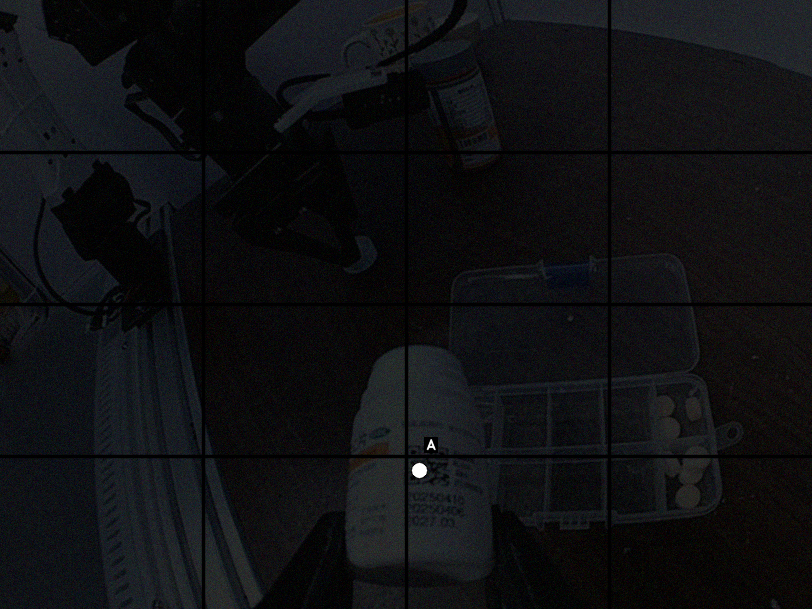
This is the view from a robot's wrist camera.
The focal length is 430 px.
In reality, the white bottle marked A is 0.030 metres wide.
